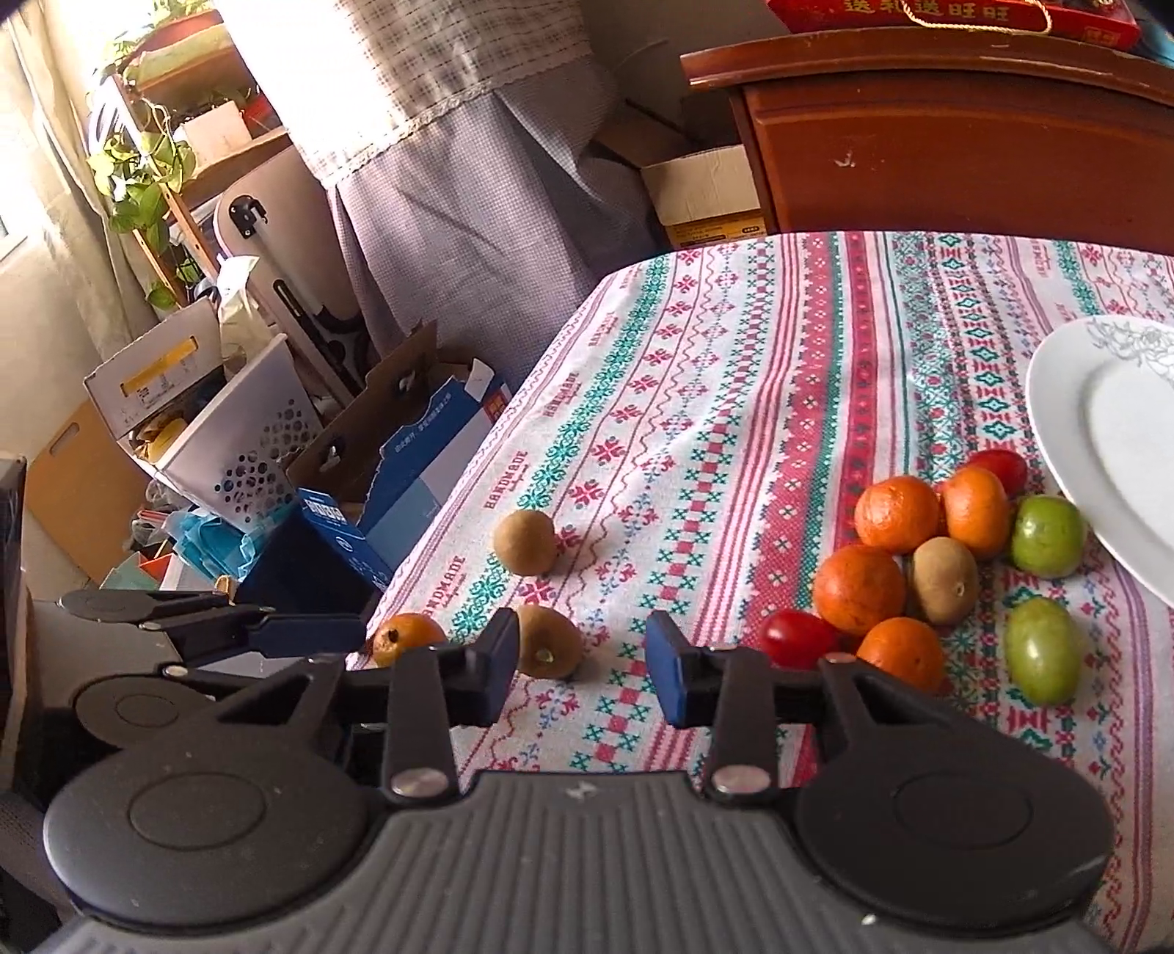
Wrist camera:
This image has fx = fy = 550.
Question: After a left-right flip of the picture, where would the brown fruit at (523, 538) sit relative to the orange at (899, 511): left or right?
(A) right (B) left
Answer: (A)

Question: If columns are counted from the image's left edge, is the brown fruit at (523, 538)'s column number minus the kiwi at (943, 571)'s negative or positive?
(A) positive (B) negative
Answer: (B)

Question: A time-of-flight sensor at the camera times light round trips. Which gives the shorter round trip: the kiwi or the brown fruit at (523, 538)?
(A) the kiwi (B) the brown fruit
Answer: (A)

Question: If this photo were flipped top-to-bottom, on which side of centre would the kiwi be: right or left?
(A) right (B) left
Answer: (A)

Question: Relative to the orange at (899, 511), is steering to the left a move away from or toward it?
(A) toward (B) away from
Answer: (B)

